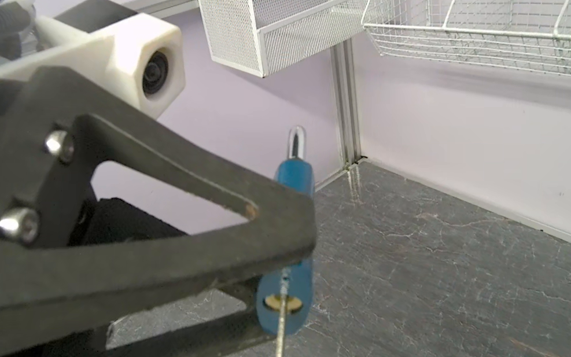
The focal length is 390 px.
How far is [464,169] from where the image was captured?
0.696 metres

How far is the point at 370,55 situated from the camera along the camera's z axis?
2.509 ft

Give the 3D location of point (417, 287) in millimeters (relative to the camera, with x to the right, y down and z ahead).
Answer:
(182, 141, 549)

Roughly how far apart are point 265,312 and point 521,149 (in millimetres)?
618

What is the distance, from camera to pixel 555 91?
0.541m

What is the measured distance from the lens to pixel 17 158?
3.17 inches

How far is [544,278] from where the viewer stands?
524 millimetres

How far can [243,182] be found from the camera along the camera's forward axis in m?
0.099

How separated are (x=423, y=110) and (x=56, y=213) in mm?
710

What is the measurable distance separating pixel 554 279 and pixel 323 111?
477 mm

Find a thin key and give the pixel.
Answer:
[281,334]

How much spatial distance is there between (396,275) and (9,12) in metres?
0.541

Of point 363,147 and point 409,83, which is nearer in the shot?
point 409,83

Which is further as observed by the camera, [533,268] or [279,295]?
[533,268]

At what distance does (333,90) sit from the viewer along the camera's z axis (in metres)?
0.825

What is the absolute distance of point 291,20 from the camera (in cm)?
51.3

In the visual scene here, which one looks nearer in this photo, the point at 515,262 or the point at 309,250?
the point at 309,250

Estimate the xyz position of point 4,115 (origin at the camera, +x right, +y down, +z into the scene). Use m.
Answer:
(-0.065, -0.014, 0.088)
